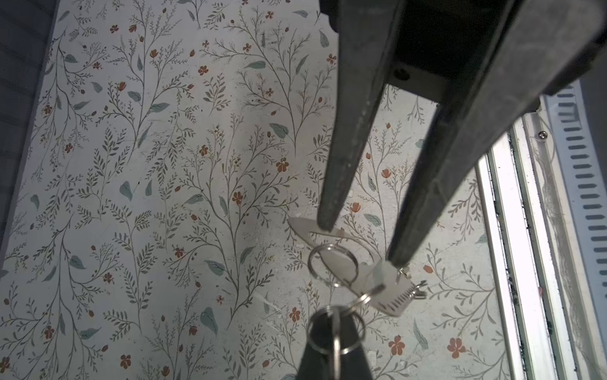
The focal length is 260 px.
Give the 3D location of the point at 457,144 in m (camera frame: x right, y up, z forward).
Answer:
(0.042, 0.011, 0.066)

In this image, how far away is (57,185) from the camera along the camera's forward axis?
0.473 metres

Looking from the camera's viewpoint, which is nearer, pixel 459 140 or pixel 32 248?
pixel 459 140

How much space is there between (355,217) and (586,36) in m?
0.289

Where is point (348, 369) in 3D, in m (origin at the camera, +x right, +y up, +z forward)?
(0.012, -0.043, 0.069)

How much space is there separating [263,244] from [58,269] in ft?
1.055

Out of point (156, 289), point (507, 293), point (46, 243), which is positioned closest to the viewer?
point (507, 293)

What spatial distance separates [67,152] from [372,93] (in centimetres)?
57.8

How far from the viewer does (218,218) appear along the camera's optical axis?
1.267 feet

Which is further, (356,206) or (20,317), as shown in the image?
(20,317)

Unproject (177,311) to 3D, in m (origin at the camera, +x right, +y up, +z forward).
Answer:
(-0.164, -0.149, 0.378)

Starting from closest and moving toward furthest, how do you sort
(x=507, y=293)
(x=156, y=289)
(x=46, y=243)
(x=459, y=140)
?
(x=459, y=140)
(x=507, y=293)
(x=156, y=289)
(x=46, y=243)

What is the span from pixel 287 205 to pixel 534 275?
0.981ft

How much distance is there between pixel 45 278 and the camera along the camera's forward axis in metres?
0.444

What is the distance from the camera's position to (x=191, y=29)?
462 mm

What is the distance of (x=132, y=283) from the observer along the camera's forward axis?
1.325 ft

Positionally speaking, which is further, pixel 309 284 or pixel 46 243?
pixel 46 243

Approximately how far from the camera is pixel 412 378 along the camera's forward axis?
289 mm

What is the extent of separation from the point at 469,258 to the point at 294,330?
22.3cm

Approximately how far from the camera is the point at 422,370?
0.943 feet

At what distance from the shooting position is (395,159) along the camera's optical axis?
33.3 cm

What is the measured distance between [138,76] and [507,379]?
64.7 cm

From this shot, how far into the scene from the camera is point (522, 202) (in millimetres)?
288
